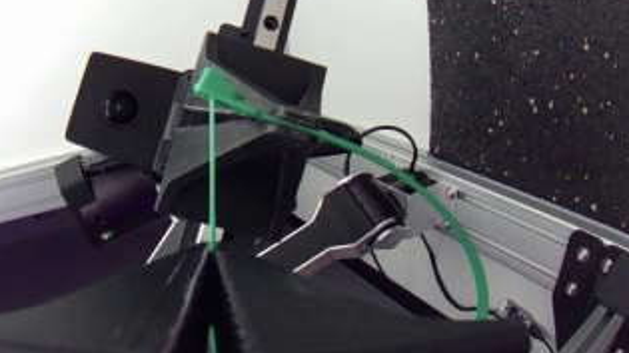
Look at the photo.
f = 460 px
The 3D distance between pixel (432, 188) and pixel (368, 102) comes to 20 cm.
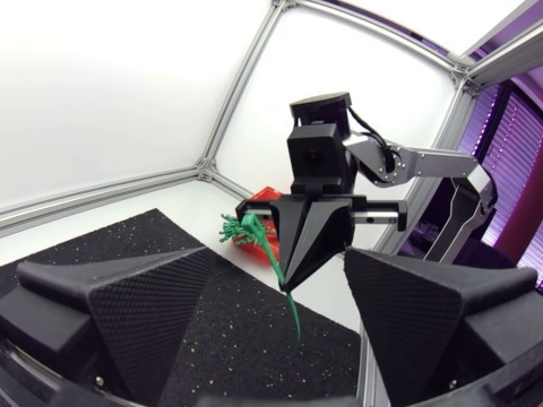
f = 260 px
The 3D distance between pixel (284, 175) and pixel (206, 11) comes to 59 cm.
